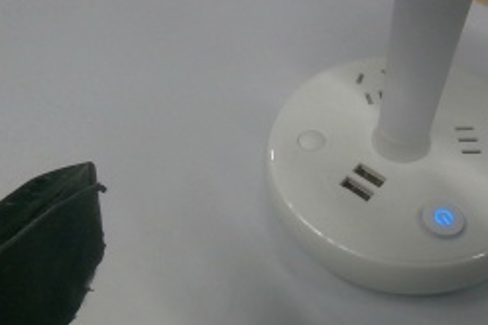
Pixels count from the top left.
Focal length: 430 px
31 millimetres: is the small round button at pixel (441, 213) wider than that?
no

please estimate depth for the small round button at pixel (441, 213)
16.0 centimetres

